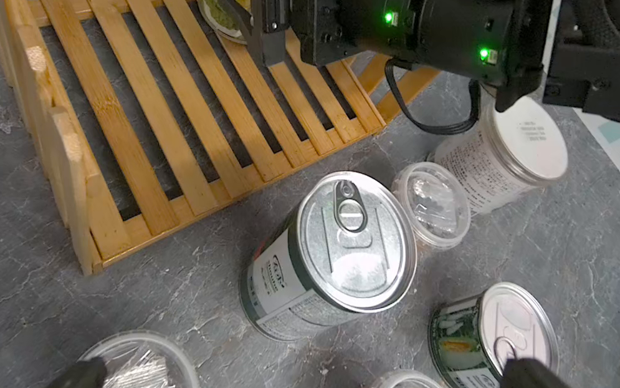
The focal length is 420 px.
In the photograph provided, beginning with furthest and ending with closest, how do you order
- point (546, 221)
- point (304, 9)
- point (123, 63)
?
point (546, 221), point (123, 63), point (304, 9)

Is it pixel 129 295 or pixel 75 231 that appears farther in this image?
pixel 129 295

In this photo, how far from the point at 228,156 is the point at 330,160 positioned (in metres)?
0.109

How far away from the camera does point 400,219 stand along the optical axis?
254mm

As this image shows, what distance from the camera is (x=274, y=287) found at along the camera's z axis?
25.9cm

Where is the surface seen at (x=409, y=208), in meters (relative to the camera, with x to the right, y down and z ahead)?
(0.077, 0.009, 0.331)

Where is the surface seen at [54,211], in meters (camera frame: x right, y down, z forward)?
(-0.175, 0.010, 0.284)

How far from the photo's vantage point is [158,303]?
29.3 cm

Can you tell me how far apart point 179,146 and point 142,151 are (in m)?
0.028

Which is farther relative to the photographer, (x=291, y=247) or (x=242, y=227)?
(x=242, y=227)

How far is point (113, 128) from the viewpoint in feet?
0.985

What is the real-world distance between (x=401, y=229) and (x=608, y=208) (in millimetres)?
444

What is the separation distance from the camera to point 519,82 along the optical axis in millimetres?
216

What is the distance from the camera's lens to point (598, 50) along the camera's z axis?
0.174 meters

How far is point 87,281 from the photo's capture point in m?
0.279

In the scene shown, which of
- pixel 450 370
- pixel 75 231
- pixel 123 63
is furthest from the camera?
pixel 450 370

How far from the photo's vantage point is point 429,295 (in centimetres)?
38.9

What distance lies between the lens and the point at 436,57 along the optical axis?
22.8 centimetres

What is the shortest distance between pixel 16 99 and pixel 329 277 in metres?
0.256

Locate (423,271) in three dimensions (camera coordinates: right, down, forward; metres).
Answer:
(0.104, 0.065, 0.396)

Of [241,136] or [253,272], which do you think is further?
[241,136]

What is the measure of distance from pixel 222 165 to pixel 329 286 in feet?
0.485

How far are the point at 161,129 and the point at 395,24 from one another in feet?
0.617
